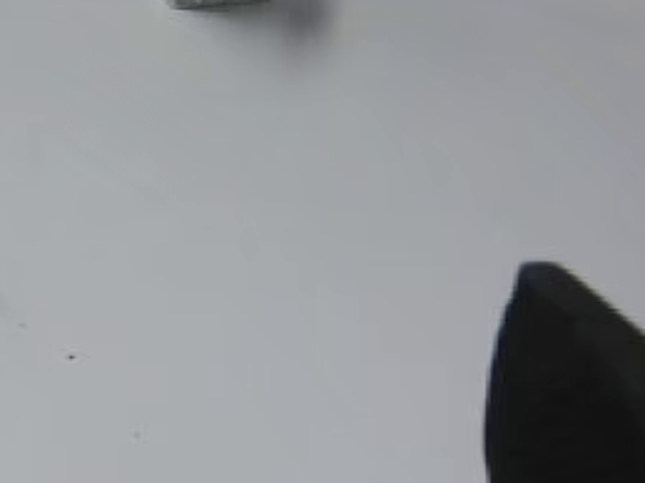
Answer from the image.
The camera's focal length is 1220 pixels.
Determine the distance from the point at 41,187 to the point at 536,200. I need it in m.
It's about 0.167 meters.
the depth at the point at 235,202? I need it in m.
Close to 0.401 meters.
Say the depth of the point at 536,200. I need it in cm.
About 42.5 centimeters.
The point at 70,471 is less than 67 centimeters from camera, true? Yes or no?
Yes
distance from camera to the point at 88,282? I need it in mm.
I'd say 374 millimeters.
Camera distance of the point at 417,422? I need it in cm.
It's roughly 37.1 centimeters from the lens.
